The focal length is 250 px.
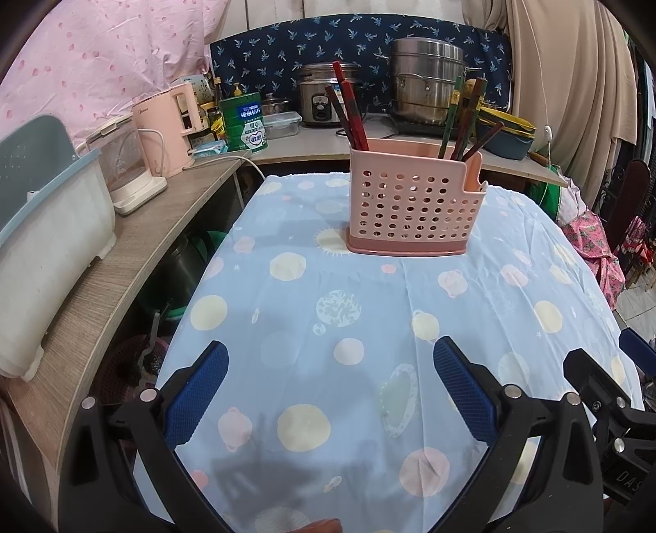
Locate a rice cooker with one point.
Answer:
(324, 96)

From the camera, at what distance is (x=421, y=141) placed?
712 mm

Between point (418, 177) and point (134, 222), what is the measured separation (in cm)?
51.0

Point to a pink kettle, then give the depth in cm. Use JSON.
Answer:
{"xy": [164, 128], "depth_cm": 47.4}

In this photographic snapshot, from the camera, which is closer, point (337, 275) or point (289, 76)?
point (337, 275)

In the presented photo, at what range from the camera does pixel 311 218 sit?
0.412 m

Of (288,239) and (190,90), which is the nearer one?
(288,239)

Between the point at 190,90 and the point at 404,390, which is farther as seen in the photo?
the point at 190,90

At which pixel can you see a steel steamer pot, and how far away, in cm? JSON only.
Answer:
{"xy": [427, 83], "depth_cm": 60.6}

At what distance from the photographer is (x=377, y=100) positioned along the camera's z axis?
3.297ft

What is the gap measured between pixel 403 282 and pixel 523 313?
0.568 feet

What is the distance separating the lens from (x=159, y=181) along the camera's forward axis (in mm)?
474

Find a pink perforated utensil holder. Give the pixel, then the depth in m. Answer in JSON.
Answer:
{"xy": [409, 204], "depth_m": 0.292}

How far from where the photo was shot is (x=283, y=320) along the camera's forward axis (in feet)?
0.896

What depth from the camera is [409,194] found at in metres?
0.283

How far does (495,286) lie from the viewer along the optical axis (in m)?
0.289

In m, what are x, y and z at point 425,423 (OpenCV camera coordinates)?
(0.087, 0.143, 0.184)

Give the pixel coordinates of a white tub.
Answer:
(44, 230)

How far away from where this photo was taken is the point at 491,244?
35.5cm

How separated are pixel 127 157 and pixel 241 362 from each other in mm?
696

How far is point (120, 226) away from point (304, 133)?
26.65 inches

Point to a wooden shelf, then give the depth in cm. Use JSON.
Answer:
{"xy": [123, 253], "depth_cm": 32.0}

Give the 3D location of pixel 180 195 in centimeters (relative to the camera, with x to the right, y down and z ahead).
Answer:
(-31.2, -14.8, 45.1)
